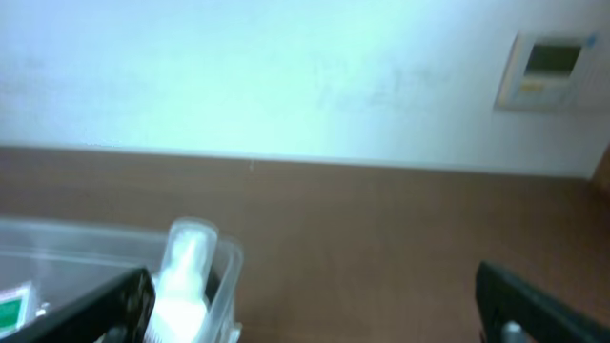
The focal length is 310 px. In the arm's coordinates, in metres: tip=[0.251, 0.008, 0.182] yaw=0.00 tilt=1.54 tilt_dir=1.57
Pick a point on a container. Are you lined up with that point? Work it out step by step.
Container: pixel (67, 255)
Where the gripper would land if lowered straight down: below the picture
Offset right in the picture ≈ -0.201 m
Offset up in the picture ≈ 0.135 m
Picture right, in the arm's axes = (cos(yaw), sin(yaw)) = (cos(0.00), sin(0.00)) = (1.000, 0.000)
Picture up, in the arm's axes = (-sin(yaw), cos(yaw)) = (0.000, 1.000)
Move = offset right × picture right + offset up × picture up = -0.201 × (1.000, 0.000) + 0.135 × (0.000, 1.000) = (-0.201, 0.135) m
New position = tip + move = (0.251, 0.008) + (-0.201, 0.135) = (0.050, 0.143) m
Distance to move = √((-0.201)² + 0.135²) = 0.242 m
Lined up (within 0.02 m)? 0.242 ≥ 0.02, so no
